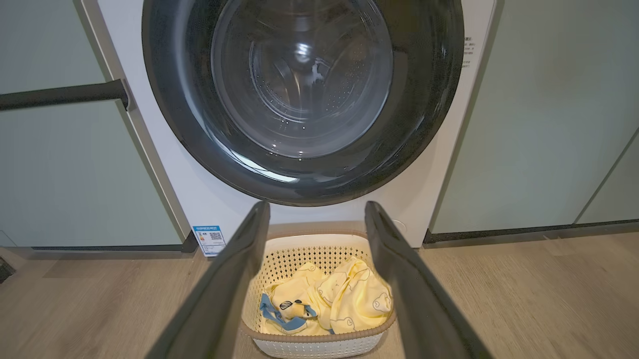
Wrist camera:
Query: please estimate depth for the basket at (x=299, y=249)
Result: about 0.591 m
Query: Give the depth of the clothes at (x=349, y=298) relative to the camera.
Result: about 0.436 m
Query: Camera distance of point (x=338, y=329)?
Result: about 0.414 m
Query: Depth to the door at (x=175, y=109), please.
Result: about 0.397 m
